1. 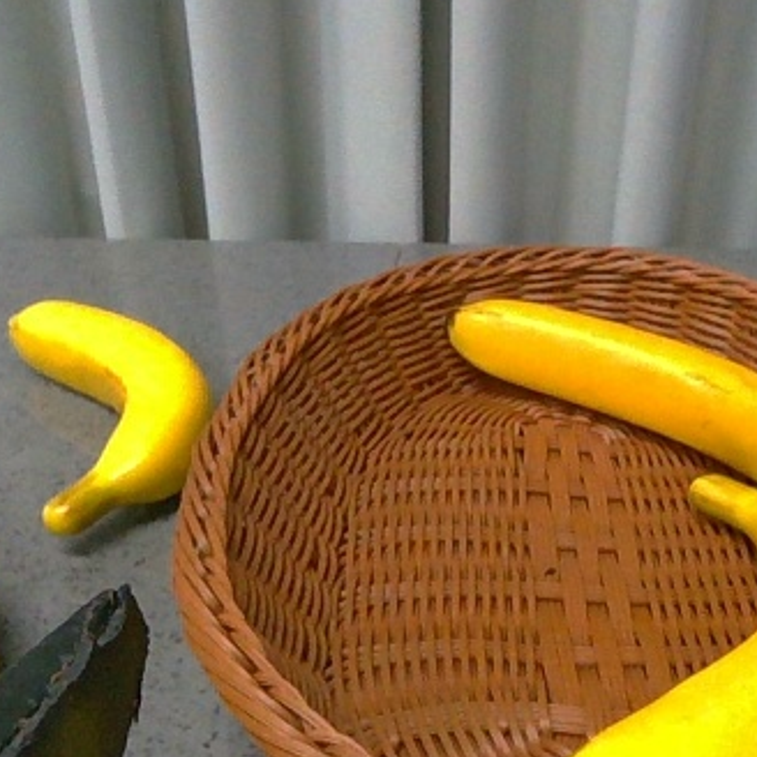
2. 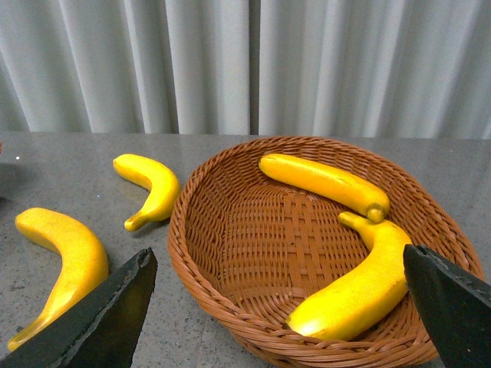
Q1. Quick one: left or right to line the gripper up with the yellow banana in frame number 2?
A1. right

